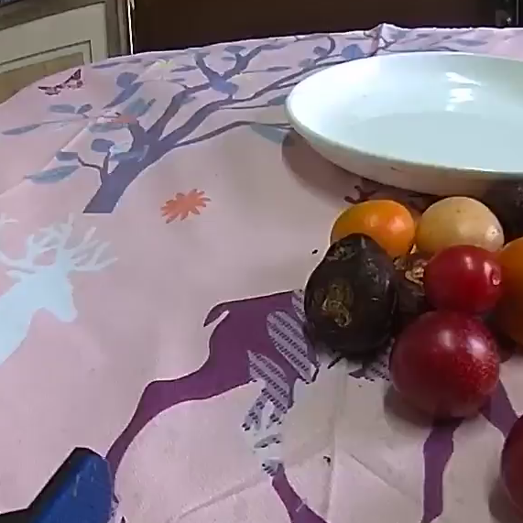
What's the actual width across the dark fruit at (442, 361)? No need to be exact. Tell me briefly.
Around 38mm across.
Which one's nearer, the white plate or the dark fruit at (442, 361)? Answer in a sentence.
The dark fruit is in front.
